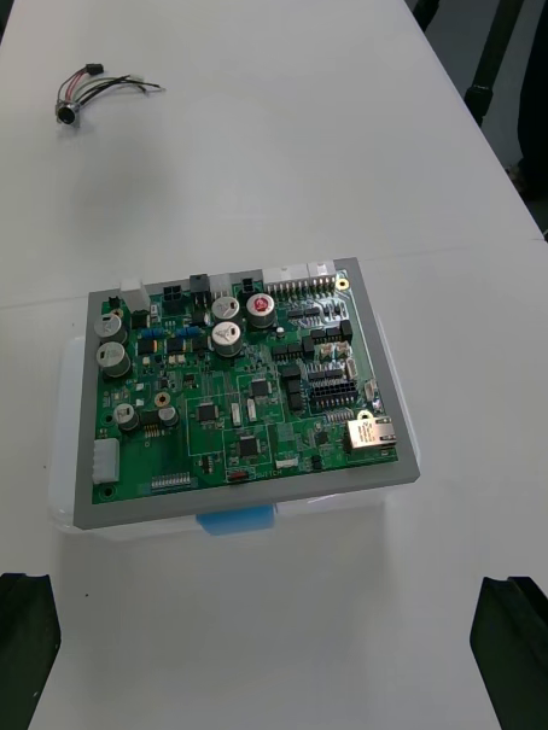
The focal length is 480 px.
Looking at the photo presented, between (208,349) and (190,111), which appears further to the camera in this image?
(190,111)

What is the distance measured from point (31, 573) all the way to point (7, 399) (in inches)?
6.47

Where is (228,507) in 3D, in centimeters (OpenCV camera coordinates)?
(-2.5, 7.8, 25.9)

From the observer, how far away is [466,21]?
2.194m

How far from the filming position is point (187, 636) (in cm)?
34.9

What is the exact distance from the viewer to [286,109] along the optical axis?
675 mm

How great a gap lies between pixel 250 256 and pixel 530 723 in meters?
0.491

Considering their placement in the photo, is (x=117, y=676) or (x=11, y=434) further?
(x=11, y=434)

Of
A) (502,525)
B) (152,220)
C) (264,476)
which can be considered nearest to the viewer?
(264,476)

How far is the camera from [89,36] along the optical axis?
0.808 m

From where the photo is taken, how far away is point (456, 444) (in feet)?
1.352

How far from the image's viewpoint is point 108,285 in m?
0.518

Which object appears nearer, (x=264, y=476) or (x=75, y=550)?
(x=264, y=476)

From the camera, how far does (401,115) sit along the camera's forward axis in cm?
65.8

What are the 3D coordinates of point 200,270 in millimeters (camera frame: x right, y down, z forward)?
(-81, -104, 524)

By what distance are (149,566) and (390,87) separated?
70.8cm

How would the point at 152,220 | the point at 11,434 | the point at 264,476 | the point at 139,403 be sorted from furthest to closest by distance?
1. the point at 152,220
2. the point at 11,434
3. the point at 139,403
4. the point at 264,476

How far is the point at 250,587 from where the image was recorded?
1.194 ft

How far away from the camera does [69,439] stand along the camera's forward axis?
301 millimetres

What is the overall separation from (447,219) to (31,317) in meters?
0.477

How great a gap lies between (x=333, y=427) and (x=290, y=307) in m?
0.088

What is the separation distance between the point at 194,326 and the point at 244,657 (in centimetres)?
24.0

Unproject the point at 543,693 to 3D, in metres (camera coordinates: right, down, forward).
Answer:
(0.044, 0.053, 0.077)
